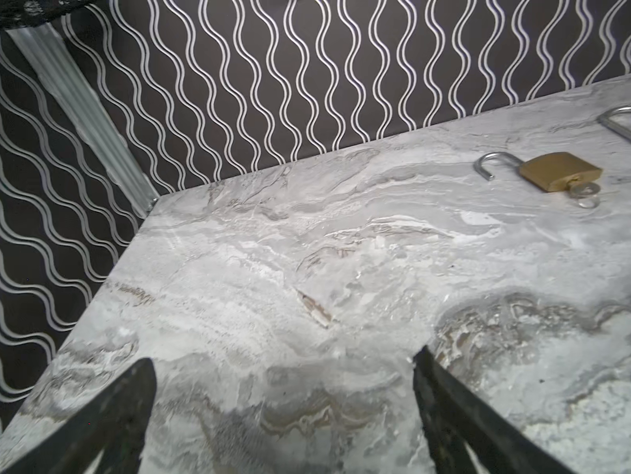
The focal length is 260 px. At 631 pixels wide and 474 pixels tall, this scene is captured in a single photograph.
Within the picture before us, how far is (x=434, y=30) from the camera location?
0.413 metres

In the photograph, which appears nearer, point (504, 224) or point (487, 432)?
point (487, 432)

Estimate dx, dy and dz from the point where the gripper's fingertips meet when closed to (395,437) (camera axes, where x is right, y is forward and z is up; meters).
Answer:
(0.060, 0.080, -0.069)

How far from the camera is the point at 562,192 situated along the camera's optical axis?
293 mm

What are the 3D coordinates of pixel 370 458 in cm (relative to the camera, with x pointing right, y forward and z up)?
(3.1, 17.1, -12.3)

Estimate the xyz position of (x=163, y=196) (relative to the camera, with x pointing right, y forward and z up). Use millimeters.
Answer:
(-300, 488, 75)

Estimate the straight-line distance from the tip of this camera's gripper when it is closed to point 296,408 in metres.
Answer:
0.121

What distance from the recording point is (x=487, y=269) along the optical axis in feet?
0.810

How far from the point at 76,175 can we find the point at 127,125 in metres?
0.124

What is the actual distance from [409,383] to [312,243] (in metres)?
0.159

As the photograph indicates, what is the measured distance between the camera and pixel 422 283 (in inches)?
9.80

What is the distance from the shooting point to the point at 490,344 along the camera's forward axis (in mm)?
205

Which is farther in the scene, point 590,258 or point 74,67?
point 74,67

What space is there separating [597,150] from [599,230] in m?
0.131

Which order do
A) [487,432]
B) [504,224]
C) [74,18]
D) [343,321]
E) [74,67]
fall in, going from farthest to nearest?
[74,67] > [74,18] > [504,224] > [343,321] > [487,432]

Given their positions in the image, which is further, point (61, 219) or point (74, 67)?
point (74, 67)

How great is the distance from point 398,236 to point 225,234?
223 mm

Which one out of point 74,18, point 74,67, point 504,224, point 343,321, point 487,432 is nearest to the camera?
point 487,432

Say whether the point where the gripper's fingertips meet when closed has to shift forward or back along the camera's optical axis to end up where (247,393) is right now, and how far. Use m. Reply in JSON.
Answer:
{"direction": "forward", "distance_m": 0.111}

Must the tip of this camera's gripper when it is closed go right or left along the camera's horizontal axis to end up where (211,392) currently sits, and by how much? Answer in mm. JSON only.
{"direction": "left", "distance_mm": 73}

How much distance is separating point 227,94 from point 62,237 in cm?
33.3

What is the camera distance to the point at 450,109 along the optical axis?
1.583 feet

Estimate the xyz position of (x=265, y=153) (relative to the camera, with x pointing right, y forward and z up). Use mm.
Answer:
(-100, 502, 155)

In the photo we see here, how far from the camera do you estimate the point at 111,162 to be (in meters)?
0.452

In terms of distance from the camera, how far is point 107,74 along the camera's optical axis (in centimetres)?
39.4

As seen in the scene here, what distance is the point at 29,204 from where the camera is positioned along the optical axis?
0.314 metres

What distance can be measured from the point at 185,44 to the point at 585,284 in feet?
1.776
